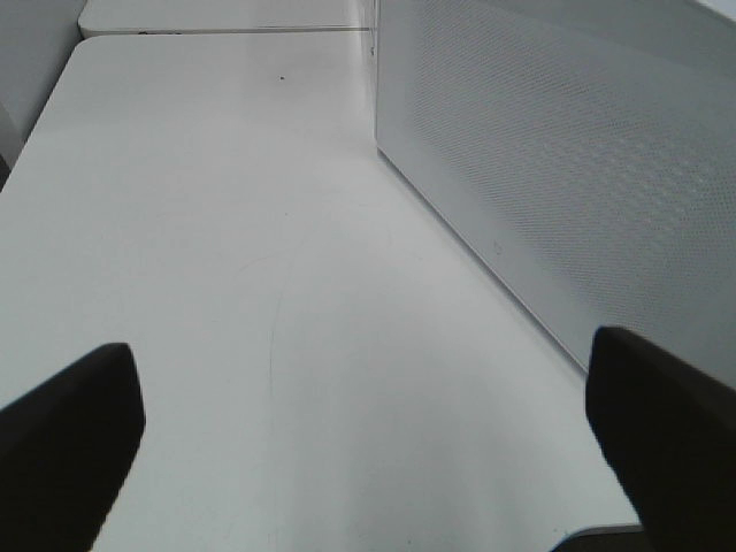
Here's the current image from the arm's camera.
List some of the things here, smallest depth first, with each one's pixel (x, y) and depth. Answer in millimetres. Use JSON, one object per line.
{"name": "gray desk divider panel", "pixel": [584, 151], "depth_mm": 315}
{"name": "gray desk divider panel", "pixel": [38, 38], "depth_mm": 614}

